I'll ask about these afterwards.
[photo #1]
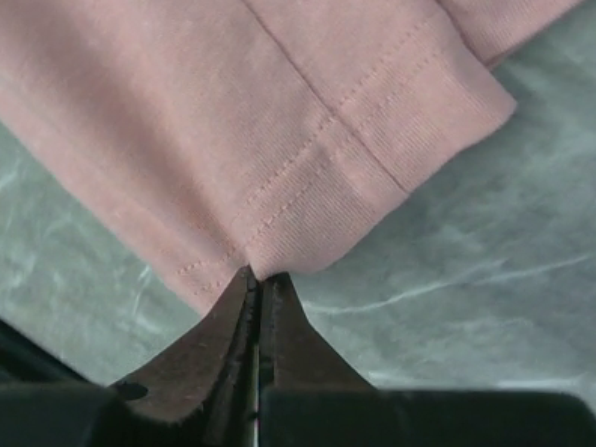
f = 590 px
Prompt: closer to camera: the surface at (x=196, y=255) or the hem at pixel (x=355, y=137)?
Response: the hem at pixel (x=355, y=137)

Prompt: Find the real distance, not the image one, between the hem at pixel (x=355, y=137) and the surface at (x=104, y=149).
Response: 7.5 cm

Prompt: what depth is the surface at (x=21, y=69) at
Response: 16.7 cm

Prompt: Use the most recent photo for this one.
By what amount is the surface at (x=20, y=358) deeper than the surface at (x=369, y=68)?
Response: 13.4 cm

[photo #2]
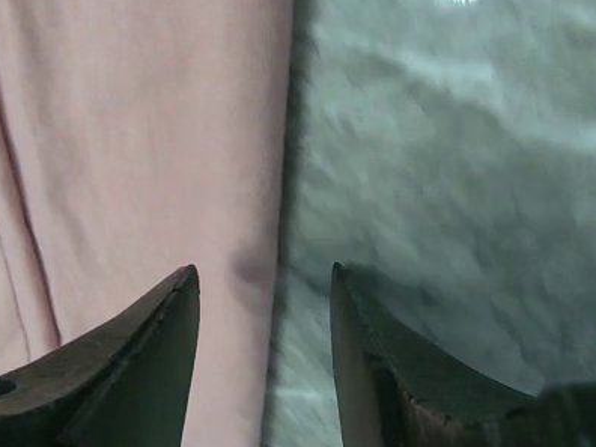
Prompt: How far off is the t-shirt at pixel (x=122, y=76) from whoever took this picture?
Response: 16.5 cm

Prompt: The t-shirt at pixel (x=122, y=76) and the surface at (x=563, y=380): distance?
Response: 13.5 cm

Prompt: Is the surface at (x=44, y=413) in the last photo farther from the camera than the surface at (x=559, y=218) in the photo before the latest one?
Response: no

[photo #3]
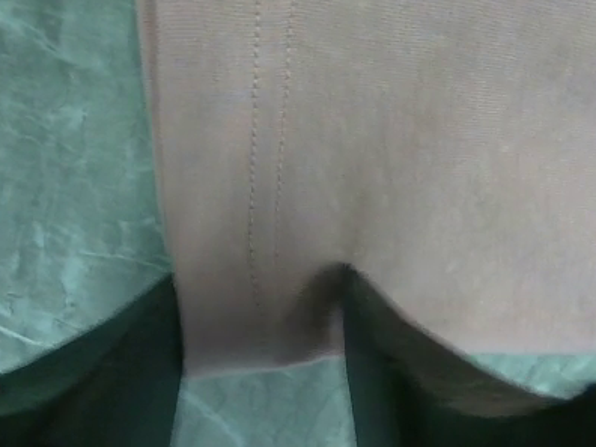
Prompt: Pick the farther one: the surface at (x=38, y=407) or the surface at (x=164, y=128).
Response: the surface at (x=164, y=128)

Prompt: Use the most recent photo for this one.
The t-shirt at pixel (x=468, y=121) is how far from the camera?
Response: 13.4 cm

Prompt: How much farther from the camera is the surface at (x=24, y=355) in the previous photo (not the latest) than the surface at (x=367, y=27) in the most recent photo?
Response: 18.9 cm

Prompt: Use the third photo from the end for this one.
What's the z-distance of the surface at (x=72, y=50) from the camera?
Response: 16.6 cm

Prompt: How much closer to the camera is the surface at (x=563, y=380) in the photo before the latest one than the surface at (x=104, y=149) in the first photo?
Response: 4.7 cm

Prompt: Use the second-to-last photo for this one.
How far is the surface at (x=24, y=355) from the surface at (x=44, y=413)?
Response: 28.4 cm

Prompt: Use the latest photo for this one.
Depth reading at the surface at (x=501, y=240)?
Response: 14.9 cm

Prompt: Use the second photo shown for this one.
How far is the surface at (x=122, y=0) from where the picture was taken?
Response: 15.2 cm

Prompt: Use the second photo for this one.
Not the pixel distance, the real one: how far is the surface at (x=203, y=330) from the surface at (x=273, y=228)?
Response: 5.7 cm

